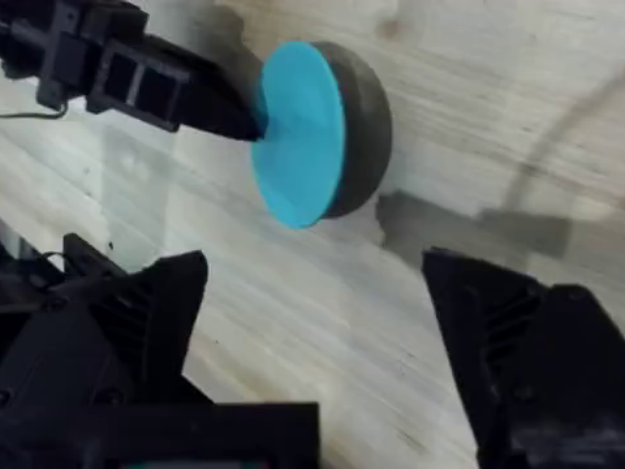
**Question:** Please tell me the depth of point (x=417, y=63) as seen from the camera.
**Answer:** 26.5 cm

**Question:** Which is farther out, point (x=610, y=54) or point (x=397, y=172)?
**Answer:** point (x=397, y=172)

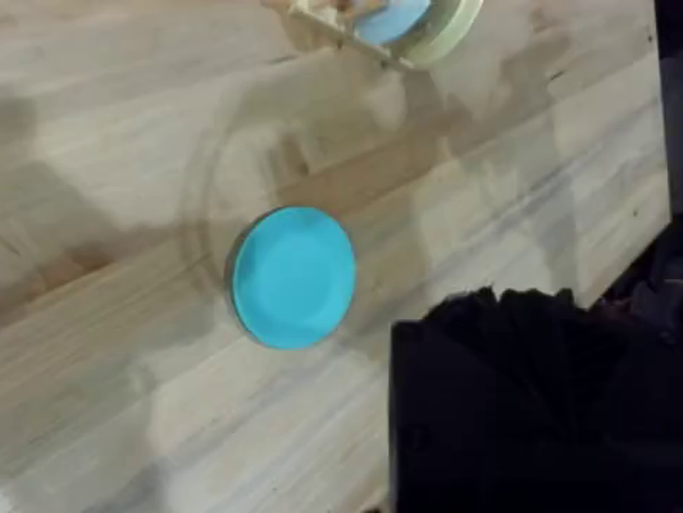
**Question:** Please tell me the depth of point (x=383, y=334) as seen from the camera.
**Answer:** 49.6 cm

**Question:** Which is farther out, point (x=327, y=252) or point (x=86, y=56)?
**Answer:** point (x=327, y=252)

